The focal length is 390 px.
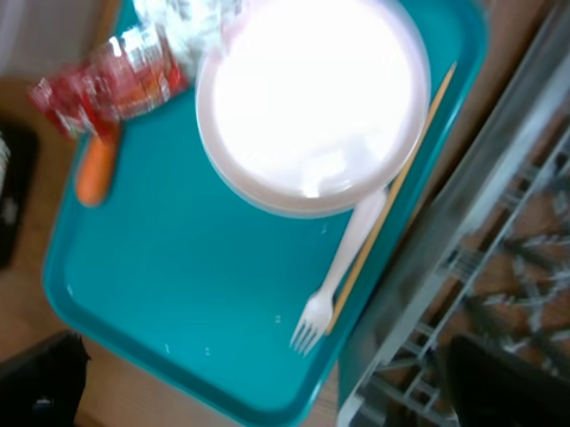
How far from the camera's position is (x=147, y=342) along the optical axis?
382mm

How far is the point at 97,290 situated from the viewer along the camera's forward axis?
0.389 m

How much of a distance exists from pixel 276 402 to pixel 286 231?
6.37 inches

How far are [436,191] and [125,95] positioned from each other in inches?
10.47

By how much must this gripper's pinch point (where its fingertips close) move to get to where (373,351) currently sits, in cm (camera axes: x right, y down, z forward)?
(6.1, 5.4, 15.5)

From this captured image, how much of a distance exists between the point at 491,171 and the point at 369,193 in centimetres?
9.8

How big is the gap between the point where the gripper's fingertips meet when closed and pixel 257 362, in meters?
0.283

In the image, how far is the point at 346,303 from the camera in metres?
0.327

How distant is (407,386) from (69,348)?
30.4 cm

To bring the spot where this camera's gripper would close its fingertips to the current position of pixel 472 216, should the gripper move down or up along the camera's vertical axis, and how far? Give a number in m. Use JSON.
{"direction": "up", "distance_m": 0.033}

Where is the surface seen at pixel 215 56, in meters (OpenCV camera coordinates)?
(-0.056, -0.127, 0.307)

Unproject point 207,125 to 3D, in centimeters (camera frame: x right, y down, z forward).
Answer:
(-6.5, -7.3, 31.7)

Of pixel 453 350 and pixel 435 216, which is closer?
pixel 453 350

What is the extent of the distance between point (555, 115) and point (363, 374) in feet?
0.729

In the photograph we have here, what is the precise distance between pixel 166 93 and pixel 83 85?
2.84 inches

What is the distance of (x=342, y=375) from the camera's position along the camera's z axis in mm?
296

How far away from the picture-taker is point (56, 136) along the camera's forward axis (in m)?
0.382

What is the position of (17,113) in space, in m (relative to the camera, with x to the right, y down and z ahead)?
(-0.282, -0.106, 0.389)

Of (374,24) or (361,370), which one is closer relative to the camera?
(361,370)

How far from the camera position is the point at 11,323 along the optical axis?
425 millimetres

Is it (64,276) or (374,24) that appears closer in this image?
(374,24)

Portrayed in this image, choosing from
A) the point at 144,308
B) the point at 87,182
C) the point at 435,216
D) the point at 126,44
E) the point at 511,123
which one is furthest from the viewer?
the point at 144,308

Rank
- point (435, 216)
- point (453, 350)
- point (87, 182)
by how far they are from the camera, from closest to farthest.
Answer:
point (453, 350) → point (435, 216) → point (87, 182)

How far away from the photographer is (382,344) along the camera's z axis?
23.9 cm

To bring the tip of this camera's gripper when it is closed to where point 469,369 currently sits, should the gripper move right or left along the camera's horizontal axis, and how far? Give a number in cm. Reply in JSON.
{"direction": "right", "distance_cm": 4.6}

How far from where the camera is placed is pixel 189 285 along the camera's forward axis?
365 millimetres

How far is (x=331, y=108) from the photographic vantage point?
1.012 ft
